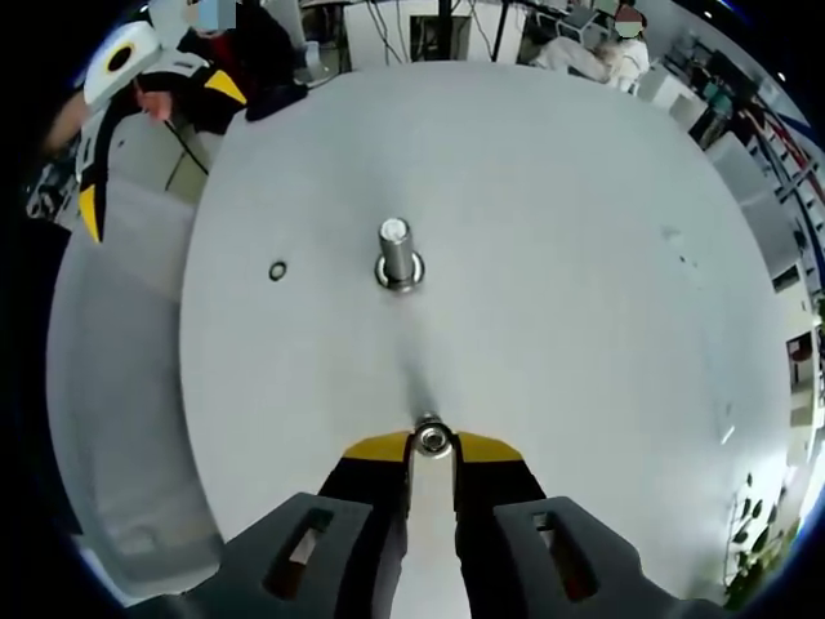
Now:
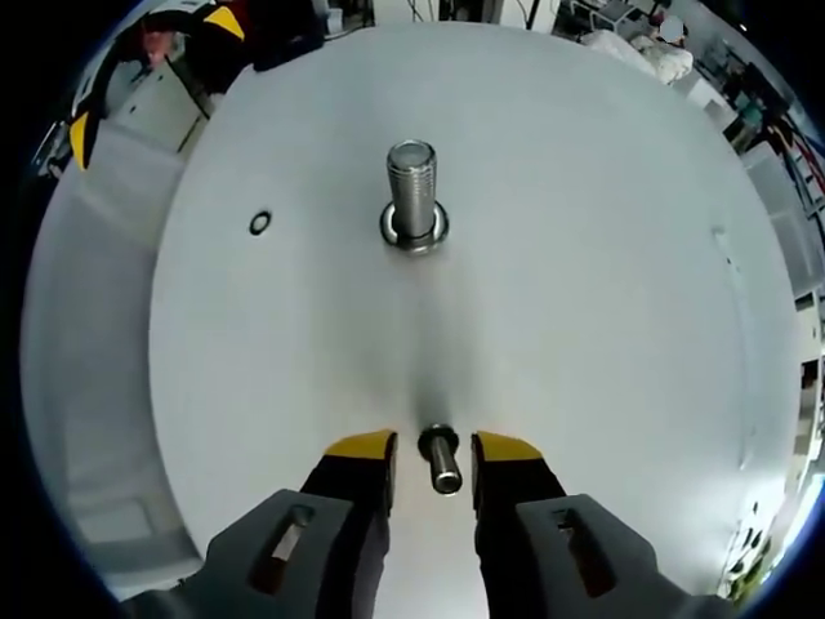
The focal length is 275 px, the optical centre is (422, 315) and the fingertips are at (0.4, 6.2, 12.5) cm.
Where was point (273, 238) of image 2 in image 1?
[288, 283]
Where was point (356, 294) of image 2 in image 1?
[359, 326]
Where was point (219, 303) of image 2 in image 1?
[247, 339]
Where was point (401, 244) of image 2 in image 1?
[391, 286]
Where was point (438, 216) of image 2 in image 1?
[417, 262]
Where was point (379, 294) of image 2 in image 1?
[377, 325]
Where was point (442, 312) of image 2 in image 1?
[425, 336]
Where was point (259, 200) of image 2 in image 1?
[272, 251]
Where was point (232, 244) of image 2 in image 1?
[253, 290]
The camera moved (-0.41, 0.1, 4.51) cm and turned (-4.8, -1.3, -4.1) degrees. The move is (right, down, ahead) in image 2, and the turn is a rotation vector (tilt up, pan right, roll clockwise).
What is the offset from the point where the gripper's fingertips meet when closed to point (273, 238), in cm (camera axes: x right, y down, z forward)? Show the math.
Same point in image 1: (288, 283)
Lens distortion: too large to triangulate
Depth by eye ≈ 15.4 cm
Right of the camera ≈ -9.6 cm
Down from the camera ≈ -5.0 cm
Offset = (right, down, depth) - fingertips = (-9.6, -5.0, 15.4) - (0.4, 6.2, 12.5) = (-10.0, -11.2, 2.9) cm
Would the fingertips close on that exact spot? no
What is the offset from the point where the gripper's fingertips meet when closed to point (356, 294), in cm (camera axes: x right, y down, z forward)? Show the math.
Same point in image 1: (359, 326)
Lens distortion: small
Corrected for the turn = (359, 326) rotated by (4.8, 1.3, 4.1) degrees = (366, 299)
Parallax in x = 366 - 356 = 10 px
Pixels from centre = 366 - 422 = -56 px
Depth = (focal length * move right - pixels from centre * move ahead) / parallax = (275 * (-0.41) - (-56) * 4.51) / 10 = (-112.75 - (-252.56)) / 10 = 139.81 / 10 = 14.0 cm
Right of the camera = (x - centre x) * depth / focal length = (356 - 422) * 14.0 / 275 = -3.4 cm
Down from the camera = (y - centre y) * depth / focal length = (294 - 315) * 14.0 / 275 = -1.1 cm
Offset = (right, down, depth) - fingertips = (-3.4, -1.1, 14.0) - (0.4, 6.2, 12.5) = (-3.8, -7.3, 1.5) cm
Would the fingertips close on that exact spot? no
